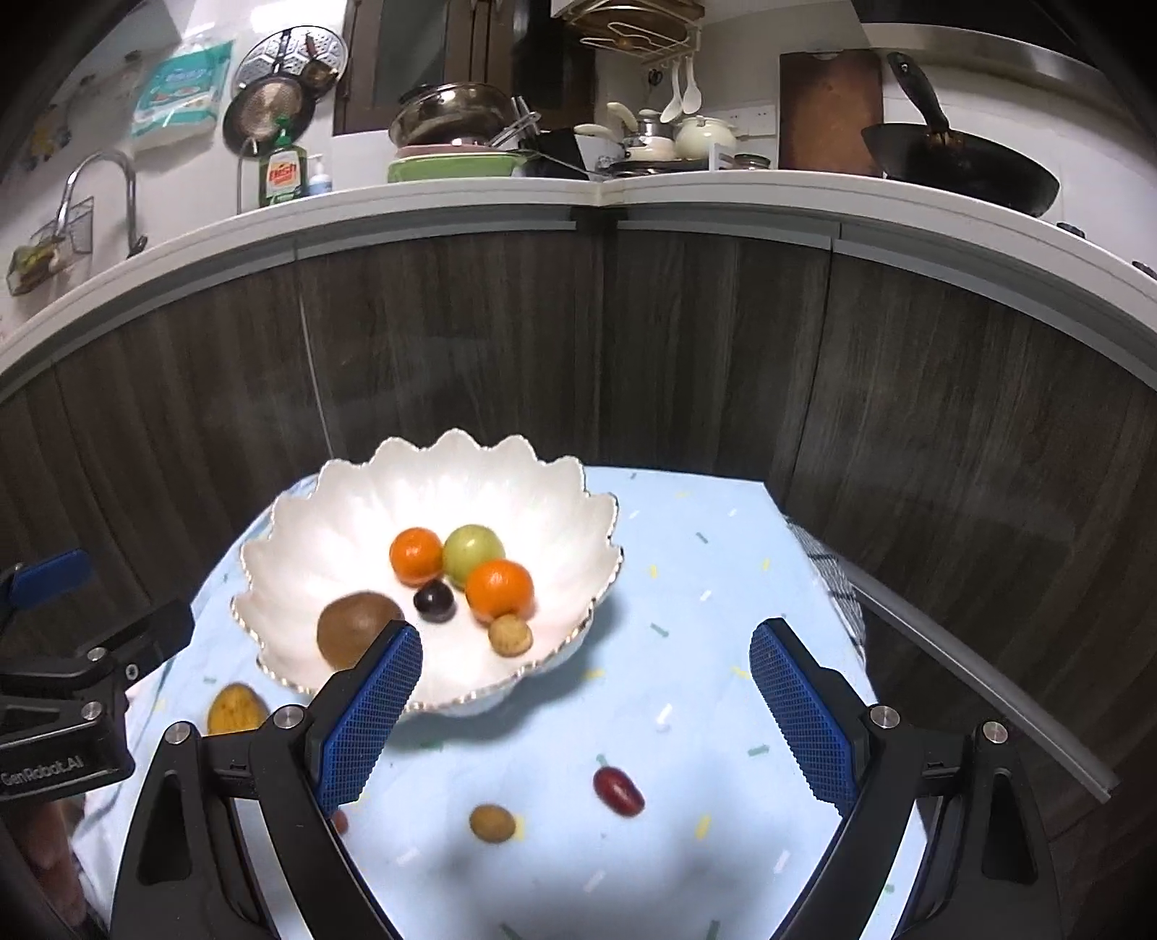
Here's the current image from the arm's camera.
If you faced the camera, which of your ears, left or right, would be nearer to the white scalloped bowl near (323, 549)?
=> Right.
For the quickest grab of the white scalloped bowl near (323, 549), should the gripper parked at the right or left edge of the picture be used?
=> Left.
